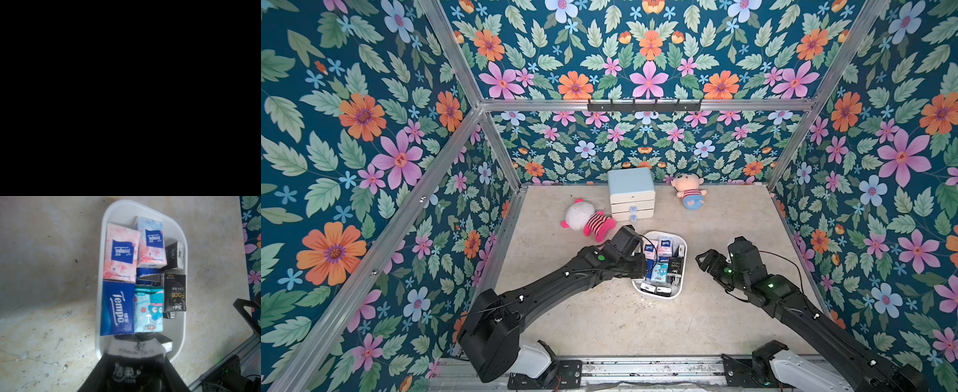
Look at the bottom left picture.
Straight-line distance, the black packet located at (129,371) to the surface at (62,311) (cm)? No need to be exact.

Straight line: 16 cm.

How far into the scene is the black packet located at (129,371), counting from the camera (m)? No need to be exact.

0.07 m.

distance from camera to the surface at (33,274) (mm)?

Looks like 175 mm.

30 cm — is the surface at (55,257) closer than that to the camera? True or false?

true

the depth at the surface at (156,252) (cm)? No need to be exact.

It's 18 cm away.

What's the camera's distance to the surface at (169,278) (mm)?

Close to 184 mm.

